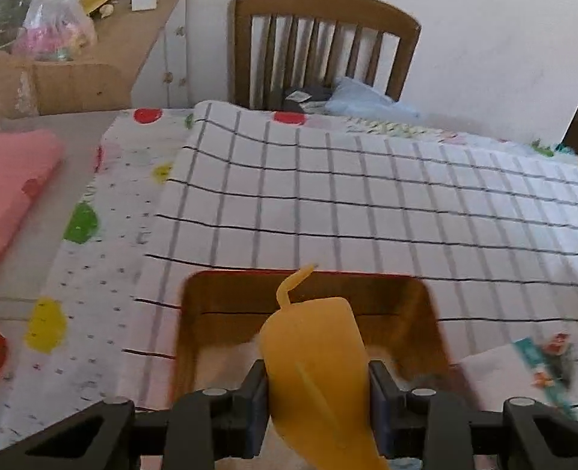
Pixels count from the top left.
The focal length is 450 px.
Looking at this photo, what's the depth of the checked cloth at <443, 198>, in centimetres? Looks like 49.5 centimetres.
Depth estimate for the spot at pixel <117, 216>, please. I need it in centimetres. 43.6 centimetres or so.
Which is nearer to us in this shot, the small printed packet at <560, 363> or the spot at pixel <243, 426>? The spot at pixel <243, 426> is closer to the camera.
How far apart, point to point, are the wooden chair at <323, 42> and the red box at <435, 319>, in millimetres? Approximately 967 millimetres.
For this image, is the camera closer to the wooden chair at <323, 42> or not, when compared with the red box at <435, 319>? no
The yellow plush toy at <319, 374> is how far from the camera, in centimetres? The depth is 12.8 centimetres.
